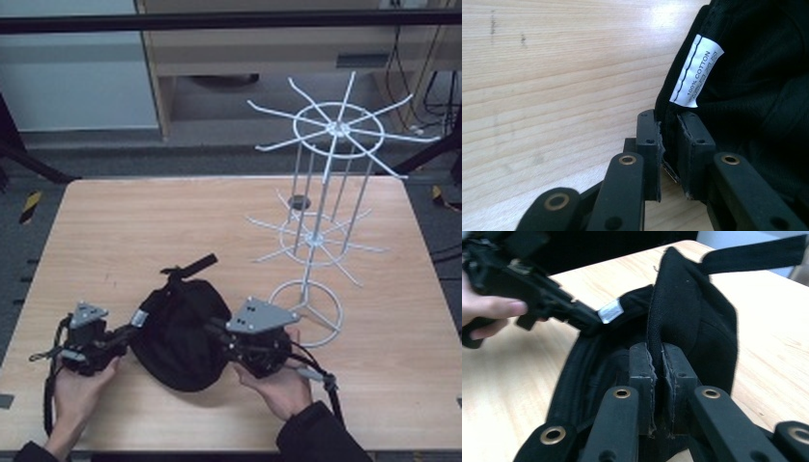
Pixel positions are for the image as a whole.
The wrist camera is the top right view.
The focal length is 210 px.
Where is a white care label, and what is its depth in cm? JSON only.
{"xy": [696, 71], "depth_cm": 8.7}
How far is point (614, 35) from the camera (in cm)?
18.5
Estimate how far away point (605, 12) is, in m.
0.20
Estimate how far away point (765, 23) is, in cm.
9.3
